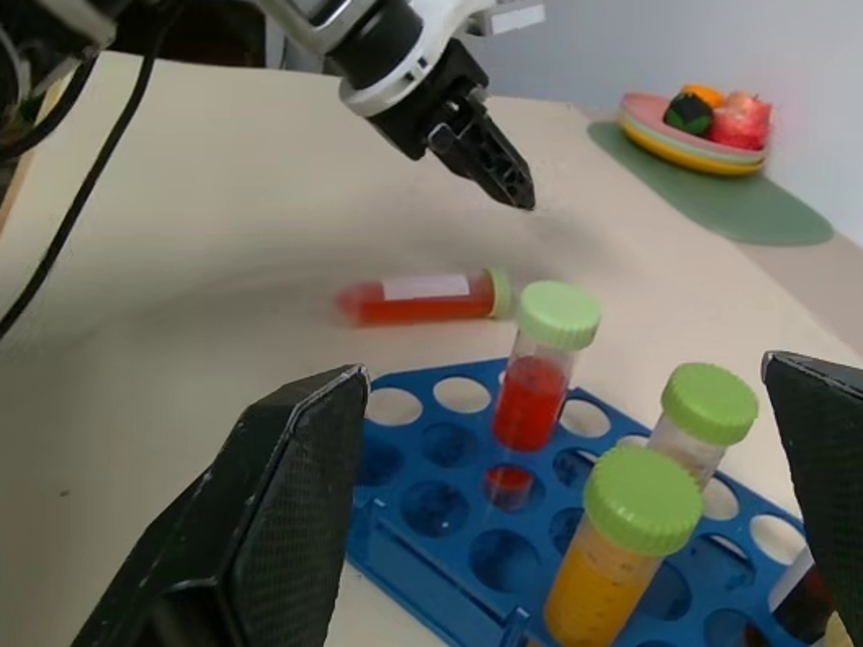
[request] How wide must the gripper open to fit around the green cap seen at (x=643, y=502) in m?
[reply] 0.032
